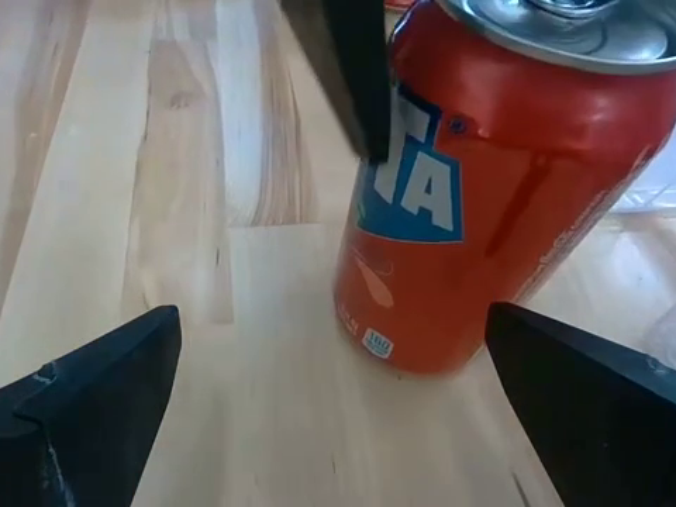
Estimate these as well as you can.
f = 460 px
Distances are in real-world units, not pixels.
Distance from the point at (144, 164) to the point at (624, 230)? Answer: 0.240 meters
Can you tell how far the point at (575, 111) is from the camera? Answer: 0.088 meters
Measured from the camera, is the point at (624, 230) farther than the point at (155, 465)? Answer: Yes
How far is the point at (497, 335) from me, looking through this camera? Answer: 0.107 meters
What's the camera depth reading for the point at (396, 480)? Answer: 0.147 meters
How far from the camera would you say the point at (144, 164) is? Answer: 0.219 meters
